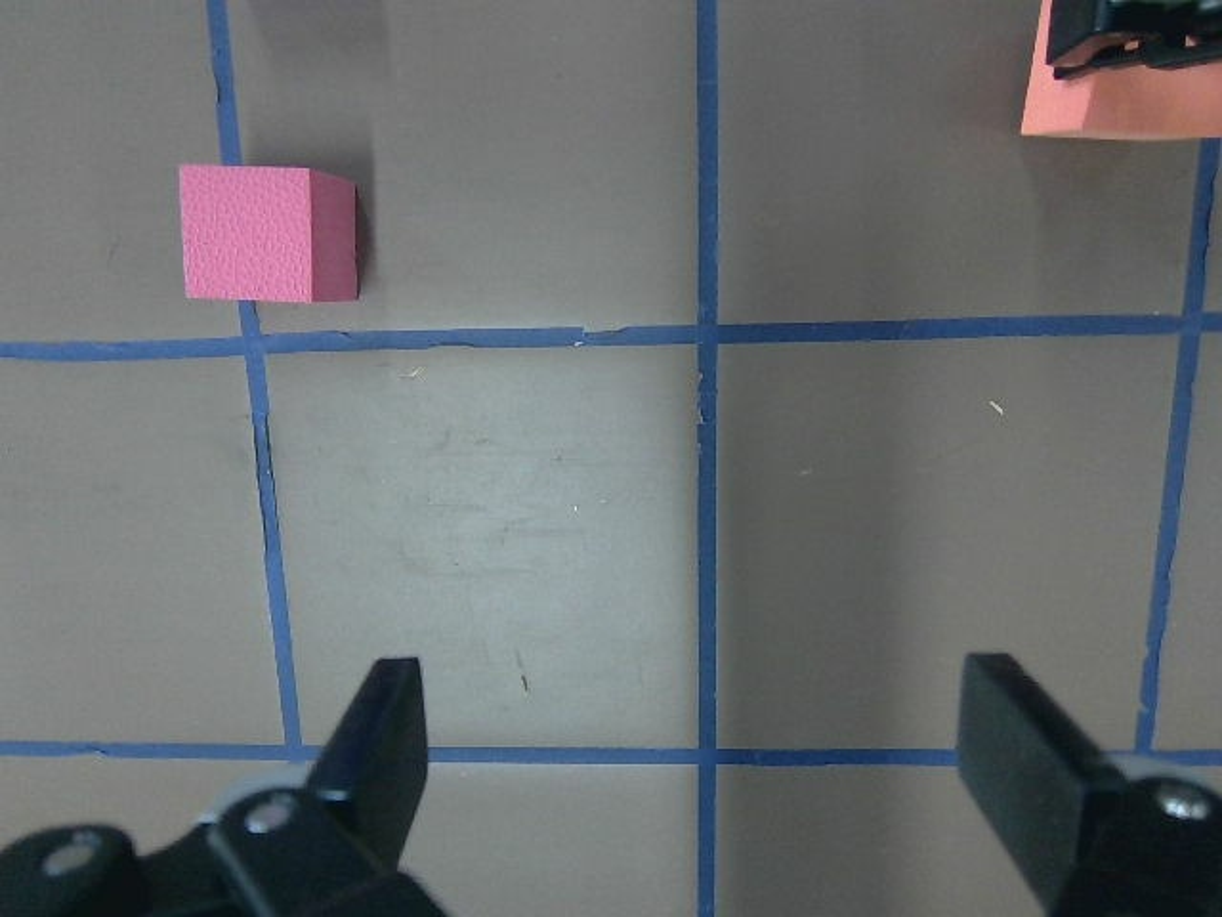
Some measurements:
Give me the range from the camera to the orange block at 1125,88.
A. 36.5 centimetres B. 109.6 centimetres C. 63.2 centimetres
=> A
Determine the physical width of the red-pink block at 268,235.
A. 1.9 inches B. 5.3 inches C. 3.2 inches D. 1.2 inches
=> C
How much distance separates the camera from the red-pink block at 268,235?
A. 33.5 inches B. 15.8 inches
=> B
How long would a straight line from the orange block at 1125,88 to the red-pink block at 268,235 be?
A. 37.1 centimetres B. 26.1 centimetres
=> A
